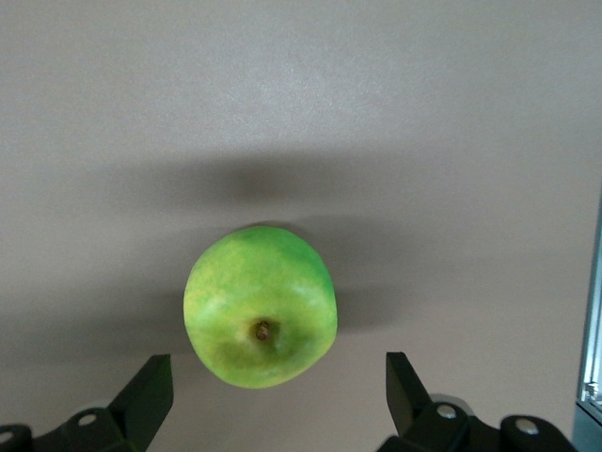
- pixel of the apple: (261, 318)
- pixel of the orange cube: Not found.
